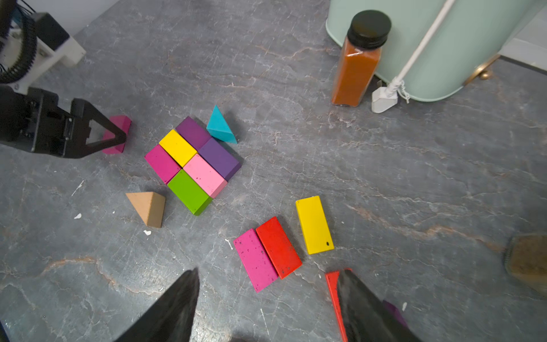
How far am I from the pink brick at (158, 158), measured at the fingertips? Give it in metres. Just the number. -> 0.258
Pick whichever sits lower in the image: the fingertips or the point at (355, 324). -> the point at (355, 324)
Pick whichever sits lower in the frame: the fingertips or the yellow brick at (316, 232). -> the fingertips
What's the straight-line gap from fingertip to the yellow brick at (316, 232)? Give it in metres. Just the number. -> 0.144
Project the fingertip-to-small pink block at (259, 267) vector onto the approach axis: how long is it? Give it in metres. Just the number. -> 0.087
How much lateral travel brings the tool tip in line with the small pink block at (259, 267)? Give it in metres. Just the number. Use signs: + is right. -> -0.011
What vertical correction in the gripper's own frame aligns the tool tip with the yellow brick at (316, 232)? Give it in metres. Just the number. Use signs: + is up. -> -0.074
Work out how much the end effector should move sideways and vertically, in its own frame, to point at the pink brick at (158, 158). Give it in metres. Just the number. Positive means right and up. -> [-0.164, -0.024]
